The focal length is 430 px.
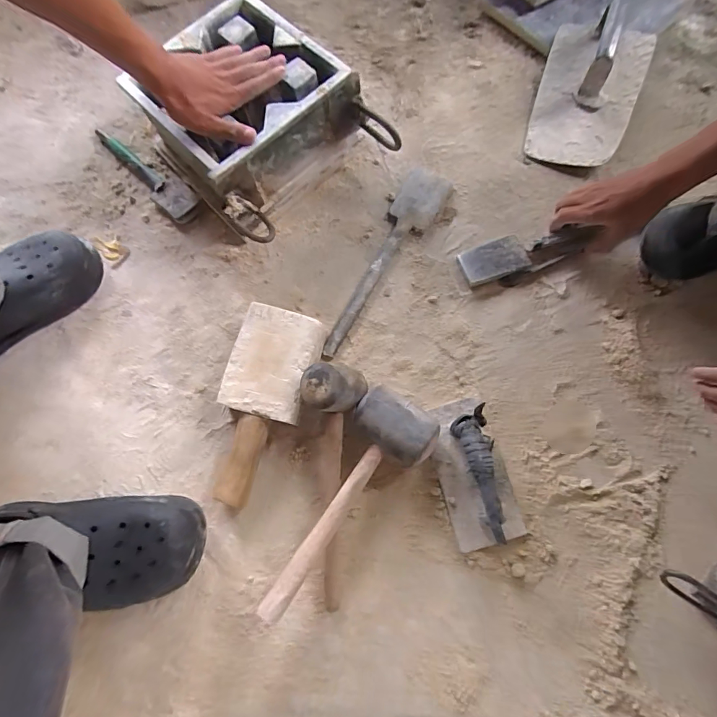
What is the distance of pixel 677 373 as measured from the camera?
1.898 ft

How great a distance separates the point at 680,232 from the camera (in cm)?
59.0

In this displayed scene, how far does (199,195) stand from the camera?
25.62 inches

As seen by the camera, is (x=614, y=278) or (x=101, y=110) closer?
(x=614, y=278)

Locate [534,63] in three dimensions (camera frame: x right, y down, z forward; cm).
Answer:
(29.2, -49.1, 70.8)

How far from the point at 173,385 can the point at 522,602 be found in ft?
1.736

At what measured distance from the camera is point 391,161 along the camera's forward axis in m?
0.674

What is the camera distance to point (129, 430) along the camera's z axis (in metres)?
0.572

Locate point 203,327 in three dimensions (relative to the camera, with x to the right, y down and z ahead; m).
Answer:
(-0.222, -0.044, 0.609)

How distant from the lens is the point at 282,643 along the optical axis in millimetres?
513

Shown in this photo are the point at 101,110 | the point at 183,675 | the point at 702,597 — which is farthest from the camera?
the point at 101,110

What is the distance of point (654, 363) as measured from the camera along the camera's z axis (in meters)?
0.575

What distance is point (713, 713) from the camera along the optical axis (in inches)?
18.80

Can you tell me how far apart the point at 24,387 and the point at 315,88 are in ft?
1.845

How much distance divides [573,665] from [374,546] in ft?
0.859

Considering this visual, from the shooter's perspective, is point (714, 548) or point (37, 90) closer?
point (714, 548)

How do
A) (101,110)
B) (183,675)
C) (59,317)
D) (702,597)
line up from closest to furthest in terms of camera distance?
1. (702,597)
2. (183,675)
3. (59,317)
4. (101,110)

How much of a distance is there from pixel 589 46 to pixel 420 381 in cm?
59.3

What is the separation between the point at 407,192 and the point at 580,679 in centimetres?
66.8

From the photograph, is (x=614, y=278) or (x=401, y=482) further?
(x=614, y=278)

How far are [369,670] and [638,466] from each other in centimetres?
42.0

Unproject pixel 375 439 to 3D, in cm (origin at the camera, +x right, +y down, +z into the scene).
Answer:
(2.1, 9.8, 51.6)

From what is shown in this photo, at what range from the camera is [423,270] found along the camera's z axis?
626 mm
